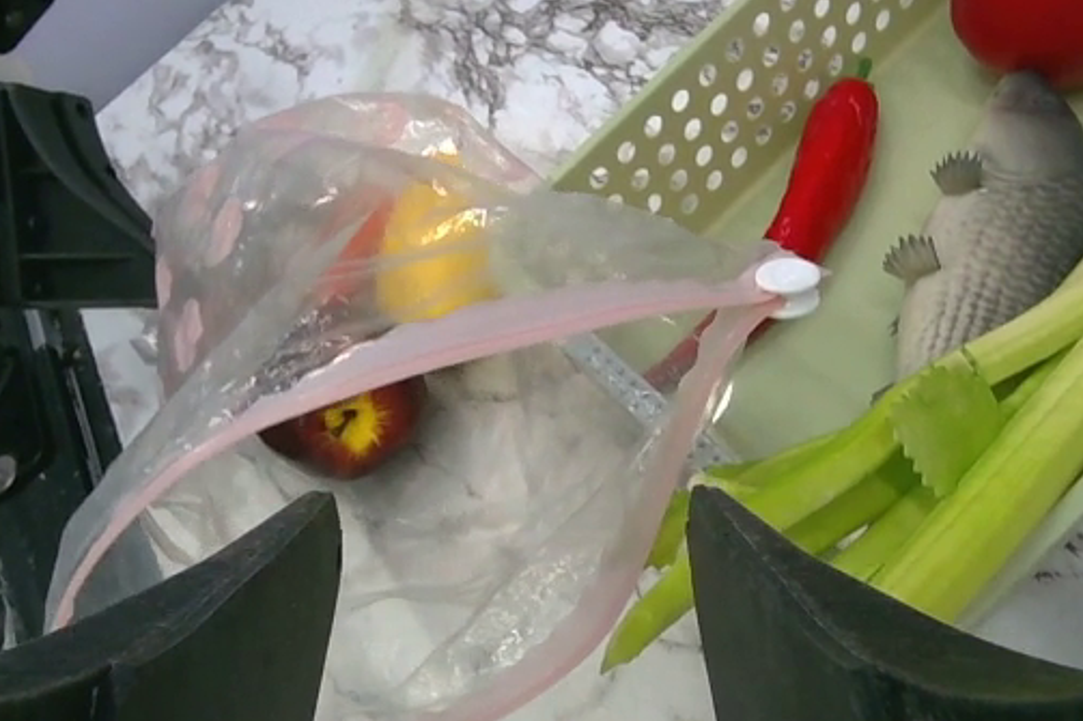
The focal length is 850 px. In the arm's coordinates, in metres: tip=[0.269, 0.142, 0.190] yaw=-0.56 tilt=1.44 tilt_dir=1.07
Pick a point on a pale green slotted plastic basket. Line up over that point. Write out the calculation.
Pale green slotted plastic basket: at (696, 153)
Going straight down, the gripper lands at: (730, 702)
Error right in the picture ≈ 0.023 m, ignoring height (the point only appears left of the landing spot because of the viewpoint)
Error up in the picture ≈ 0.208 m
Picture right, in the arm's axes = (cos(yaw), sin(yaw)) = (cos(-0.56), sin(-0.56)) = (0.847, -0.531)
Picture up, in the arm's axes = (-sin(yaw), cos(yaw)) = (0.531, 0.847)
Move = error right × picture right + error up × picture up = 0.023 × (0.847, -0.531) + 0.208 × (0.531, 0.847) = (0.130, 0.164) m
Target = tip + move = (0.269, 0.142) + (0.130, 0.164) = (0.399, 0.306) m
Distance to move = √(0.130² + 0.164²) = 0.209 m
Lined up to begin with (within 0.02 m)? 0.209 ≥ 0.02, so no
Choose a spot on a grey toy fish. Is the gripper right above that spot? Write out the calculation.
Grey toy fish: at (1025, 207)
Going straight down, the gripper lands at: (730, 702)
Error right in the picture ≈ 0.128 m
Error up in the picture ≈ 0.140 m
Picture right, in the arm's axes = (cos(yaw), sin(yaw)) = (cos(-0.56), sin(-0.56)) = (0.847, -0.531)
Picture up, in the arm's axes = (-sin(yaw), cos(yaw)) = (0.531, 0.847)
Move = error right × picture right + error up × picture up = 0.128 × (0.847, -0.531) + 0.140 × (0.531, 0.847) = (0.183, 0.051) m
Target = tip + move = (0.269, 0.142) + (0.183, 0.051) = (0.452, 0.193) m
Distance to move = √(0.183² + 0.051²) = 0.190 m
Lined up (within 0.02 m)? 0.190 ≥ 0.02, so no
